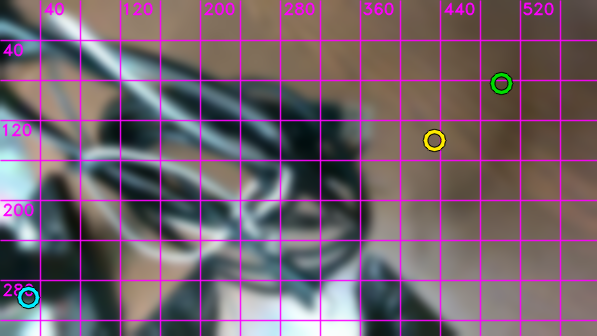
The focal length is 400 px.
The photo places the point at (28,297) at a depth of 0.445 metres.
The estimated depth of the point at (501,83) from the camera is 0.328 metres.
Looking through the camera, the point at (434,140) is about 0.341 metres away.
